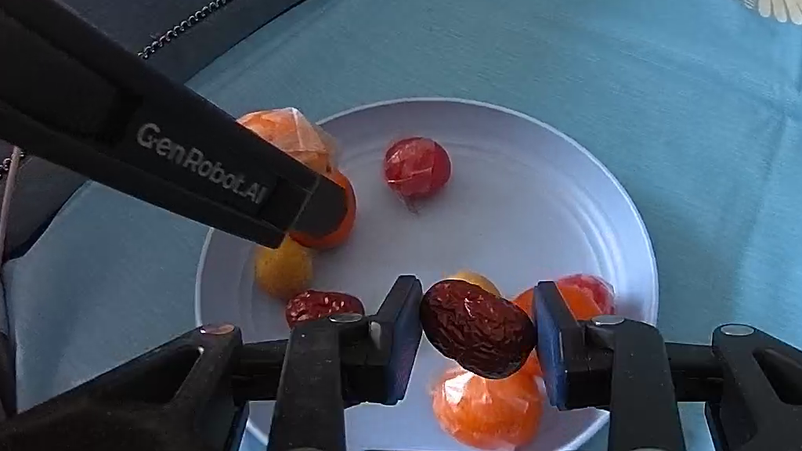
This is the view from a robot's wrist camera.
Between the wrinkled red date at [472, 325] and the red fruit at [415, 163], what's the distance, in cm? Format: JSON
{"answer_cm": 15.3}
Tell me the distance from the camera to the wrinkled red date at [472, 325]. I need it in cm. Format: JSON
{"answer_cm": 12.5}
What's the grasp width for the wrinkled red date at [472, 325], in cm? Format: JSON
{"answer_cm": 1.7}
